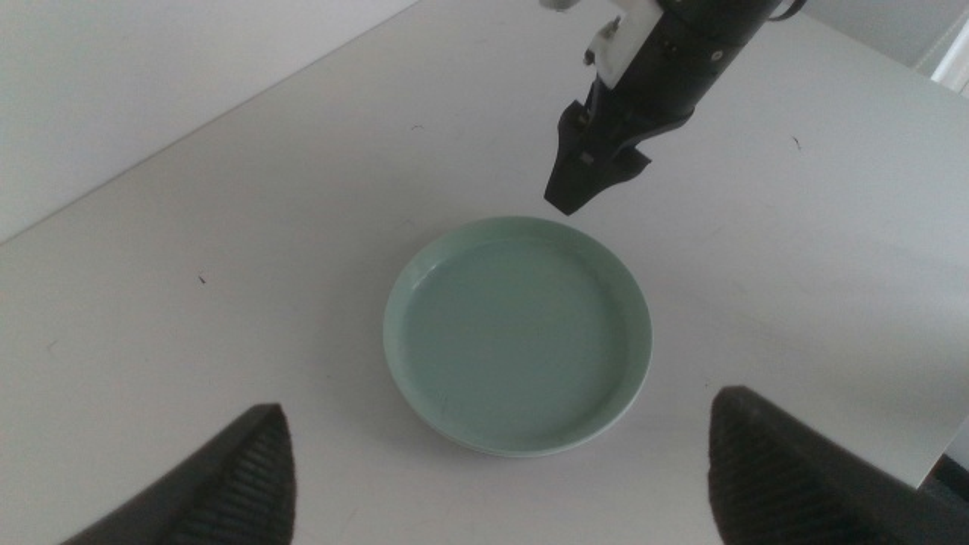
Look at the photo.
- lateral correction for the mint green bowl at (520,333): right
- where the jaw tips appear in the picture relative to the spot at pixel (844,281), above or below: below
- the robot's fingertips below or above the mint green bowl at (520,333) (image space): below
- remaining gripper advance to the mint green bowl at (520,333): 36.4 cm
